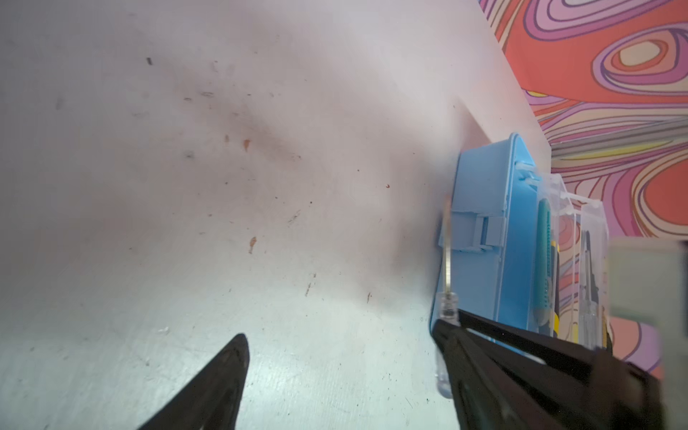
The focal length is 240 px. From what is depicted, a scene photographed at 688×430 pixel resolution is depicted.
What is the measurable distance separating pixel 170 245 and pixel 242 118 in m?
0.087

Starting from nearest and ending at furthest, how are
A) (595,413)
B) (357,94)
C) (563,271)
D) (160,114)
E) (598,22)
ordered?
(595,413), (160,114), (357,94), (563,271), (598,22)

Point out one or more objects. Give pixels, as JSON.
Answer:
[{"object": "held screwdriver", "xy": [448, 260]}]

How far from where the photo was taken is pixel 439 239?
300 mm

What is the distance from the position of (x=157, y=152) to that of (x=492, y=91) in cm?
52.4

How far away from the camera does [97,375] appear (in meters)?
0.118

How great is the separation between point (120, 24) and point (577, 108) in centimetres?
89.1

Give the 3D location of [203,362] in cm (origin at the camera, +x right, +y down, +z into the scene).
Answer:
(-8.7, 8.6, 14.6)

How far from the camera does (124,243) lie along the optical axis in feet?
0.413

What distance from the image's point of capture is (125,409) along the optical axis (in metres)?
0.124

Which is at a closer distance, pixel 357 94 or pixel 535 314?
pixel 357 94

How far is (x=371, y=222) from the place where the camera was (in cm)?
23.8

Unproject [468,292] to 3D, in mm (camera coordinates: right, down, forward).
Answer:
(137, 86, 270)

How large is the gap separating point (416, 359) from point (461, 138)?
0.952ft

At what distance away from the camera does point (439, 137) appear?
0.322 m

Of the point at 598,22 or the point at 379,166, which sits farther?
the point at 598,22

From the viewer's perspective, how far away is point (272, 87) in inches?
7.03

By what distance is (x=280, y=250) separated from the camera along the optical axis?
178 millimetres
